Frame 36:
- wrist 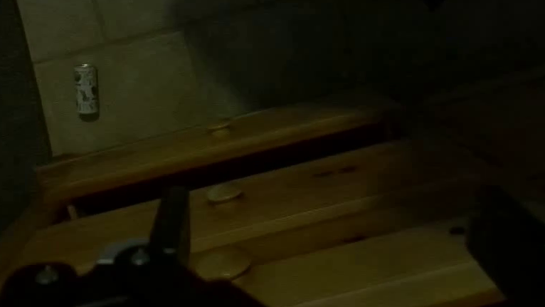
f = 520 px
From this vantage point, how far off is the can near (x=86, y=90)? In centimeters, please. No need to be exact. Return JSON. {"value_cm": 99}
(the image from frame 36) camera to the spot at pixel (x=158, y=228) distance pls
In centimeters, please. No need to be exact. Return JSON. {"value_cm": 13}
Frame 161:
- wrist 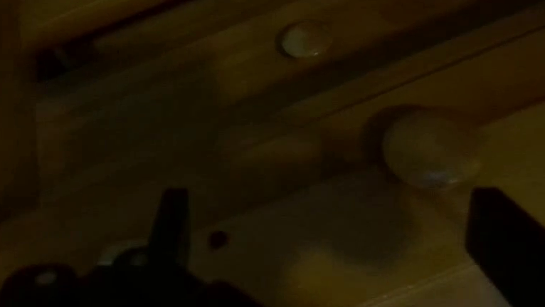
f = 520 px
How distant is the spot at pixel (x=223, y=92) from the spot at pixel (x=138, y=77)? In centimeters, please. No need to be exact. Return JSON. {"value_cm": 9}
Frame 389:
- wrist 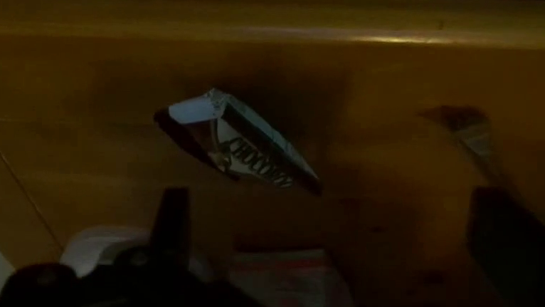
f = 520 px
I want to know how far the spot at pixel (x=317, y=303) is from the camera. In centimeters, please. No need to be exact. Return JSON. {"value_cm": 49}
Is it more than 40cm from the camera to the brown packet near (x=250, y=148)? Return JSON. {"value": false}
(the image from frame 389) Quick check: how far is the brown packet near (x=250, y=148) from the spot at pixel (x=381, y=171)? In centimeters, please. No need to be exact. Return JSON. {"value_cm": 11}
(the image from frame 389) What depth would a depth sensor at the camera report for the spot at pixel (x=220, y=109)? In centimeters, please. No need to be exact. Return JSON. {"value_cm": 32}
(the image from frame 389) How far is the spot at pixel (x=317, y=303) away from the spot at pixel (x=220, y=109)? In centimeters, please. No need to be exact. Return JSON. {"value_cm": 24}
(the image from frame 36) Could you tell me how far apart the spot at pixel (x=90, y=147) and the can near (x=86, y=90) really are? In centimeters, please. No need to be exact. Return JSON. {"value_cm": 12}
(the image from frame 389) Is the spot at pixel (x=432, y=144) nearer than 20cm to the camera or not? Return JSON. {"value": false}
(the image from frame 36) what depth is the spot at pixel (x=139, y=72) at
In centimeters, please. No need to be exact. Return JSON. {"value_cm": 102}
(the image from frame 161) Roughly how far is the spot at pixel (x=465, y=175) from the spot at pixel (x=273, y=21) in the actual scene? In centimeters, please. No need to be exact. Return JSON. {"value_cm": 31}
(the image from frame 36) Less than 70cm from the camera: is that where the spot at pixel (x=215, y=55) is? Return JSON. {"value": false}
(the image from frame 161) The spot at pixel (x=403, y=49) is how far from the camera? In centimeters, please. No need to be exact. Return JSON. {"value_cm": 44}
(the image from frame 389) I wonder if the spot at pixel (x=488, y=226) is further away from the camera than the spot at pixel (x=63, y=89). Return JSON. {"value": false}
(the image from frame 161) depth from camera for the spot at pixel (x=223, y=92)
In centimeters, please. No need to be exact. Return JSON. {"value_cm": 45}
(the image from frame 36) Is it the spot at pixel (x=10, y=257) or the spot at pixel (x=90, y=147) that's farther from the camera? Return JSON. {"value": "spot at pixel (x=90, y=147)"}
